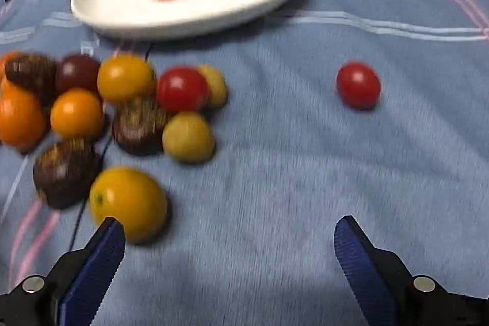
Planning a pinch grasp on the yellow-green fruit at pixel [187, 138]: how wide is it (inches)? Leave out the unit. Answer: 1.1
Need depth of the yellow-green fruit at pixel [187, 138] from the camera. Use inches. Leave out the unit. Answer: 6.6
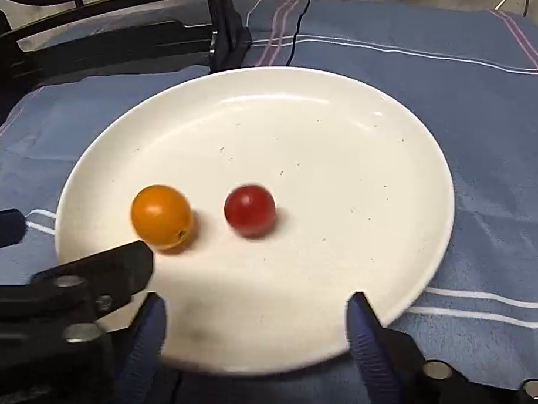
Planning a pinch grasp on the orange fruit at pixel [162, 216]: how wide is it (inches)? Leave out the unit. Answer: 1.4
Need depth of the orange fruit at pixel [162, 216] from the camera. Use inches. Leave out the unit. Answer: 7.7
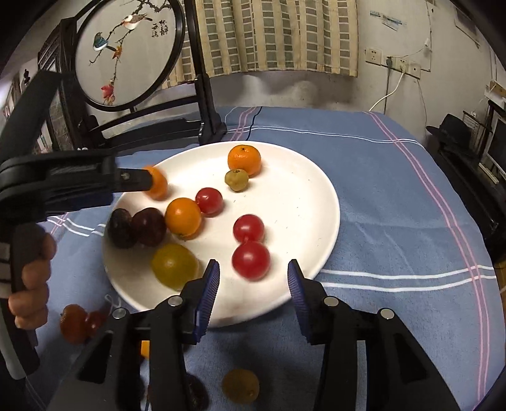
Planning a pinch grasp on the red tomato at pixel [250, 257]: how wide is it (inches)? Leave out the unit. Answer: 1.2
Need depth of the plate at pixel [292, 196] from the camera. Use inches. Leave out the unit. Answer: 8.8
